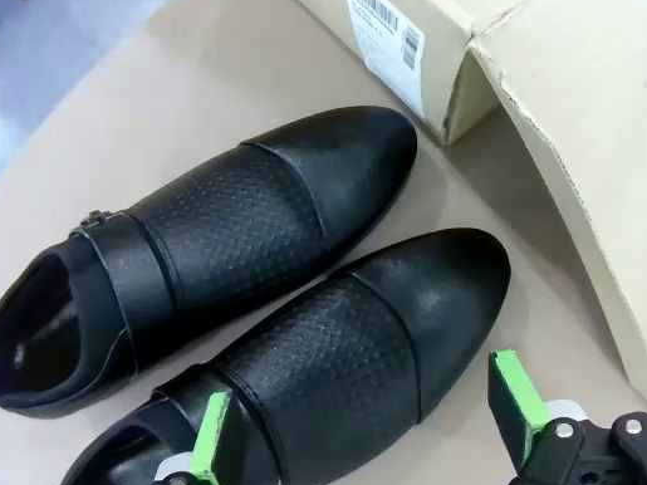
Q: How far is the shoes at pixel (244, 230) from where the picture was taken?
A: It's about 20.4cm away.
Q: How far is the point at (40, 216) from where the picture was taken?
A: It's about 29.0cm away.
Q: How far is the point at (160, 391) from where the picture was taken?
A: It's about 18.0cm away.
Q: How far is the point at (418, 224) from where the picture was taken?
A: It's about 24.5cm away.
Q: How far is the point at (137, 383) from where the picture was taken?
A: It's about 26.0cm away.
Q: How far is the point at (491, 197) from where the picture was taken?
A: It's about 24.0cm away.
